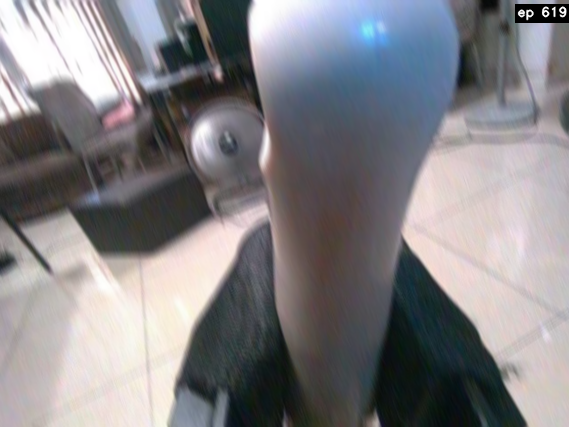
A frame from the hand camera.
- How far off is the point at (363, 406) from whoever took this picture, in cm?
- 6.8 cm
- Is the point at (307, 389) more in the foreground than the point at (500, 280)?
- yes
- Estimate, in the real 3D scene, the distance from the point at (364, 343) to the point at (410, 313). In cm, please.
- 0.9 cm
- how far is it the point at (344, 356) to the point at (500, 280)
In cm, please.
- 119.1 cm
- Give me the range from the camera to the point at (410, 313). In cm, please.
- 6.0 cm
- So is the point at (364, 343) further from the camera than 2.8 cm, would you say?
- yes
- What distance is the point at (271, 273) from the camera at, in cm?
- 6.3 cm
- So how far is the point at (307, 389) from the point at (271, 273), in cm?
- 2.1 cm
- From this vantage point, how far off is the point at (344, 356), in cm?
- 6.0 cm
